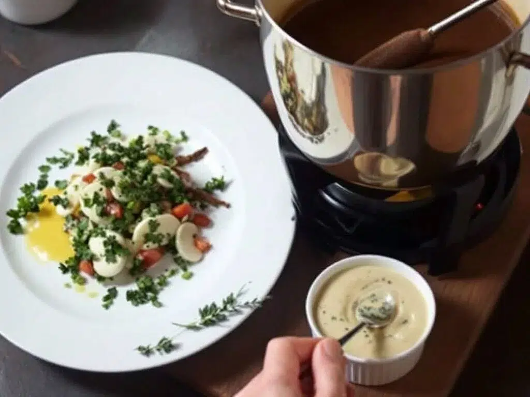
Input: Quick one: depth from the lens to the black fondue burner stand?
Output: ~104.6cm
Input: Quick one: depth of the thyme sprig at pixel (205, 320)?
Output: ~104.4cm
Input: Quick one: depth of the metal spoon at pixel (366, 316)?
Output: ~99.7cm
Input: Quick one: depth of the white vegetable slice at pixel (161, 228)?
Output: ~109.3cm
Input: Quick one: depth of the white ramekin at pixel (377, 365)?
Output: ~98.5cm
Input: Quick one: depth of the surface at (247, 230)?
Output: ~110.2cm
